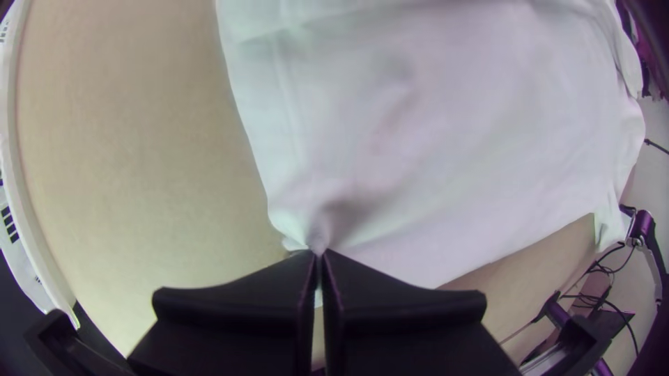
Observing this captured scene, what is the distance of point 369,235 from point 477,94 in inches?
3.97

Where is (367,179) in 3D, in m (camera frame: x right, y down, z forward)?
(0.024, -0.006, 0.114)

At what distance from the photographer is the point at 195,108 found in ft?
0.32

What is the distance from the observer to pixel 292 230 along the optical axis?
11.8cm

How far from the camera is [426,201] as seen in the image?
0.405 ft

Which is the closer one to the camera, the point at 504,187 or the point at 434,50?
the point at 434,50

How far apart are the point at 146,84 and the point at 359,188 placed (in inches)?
4.76

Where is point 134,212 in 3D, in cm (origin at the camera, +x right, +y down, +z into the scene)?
(-10.8, 1.2, 11.1)

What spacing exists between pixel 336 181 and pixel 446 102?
71 mm

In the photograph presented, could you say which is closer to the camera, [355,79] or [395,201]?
[355,79]

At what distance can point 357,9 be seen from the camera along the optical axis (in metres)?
0.08

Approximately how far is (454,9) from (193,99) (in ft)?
0.47

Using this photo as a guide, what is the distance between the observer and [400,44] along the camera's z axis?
0.09 metres

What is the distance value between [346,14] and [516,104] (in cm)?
11.5

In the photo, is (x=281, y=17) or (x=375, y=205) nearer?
(x=281, y=17)

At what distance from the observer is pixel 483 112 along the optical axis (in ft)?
0.35

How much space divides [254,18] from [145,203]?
11.1cm

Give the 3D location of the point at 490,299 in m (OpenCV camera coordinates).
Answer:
(0.162, 0.101, 0.166)

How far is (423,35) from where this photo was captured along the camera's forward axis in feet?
0.30

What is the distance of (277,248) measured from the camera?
0.12 m

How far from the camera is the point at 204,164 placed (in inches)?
4.19
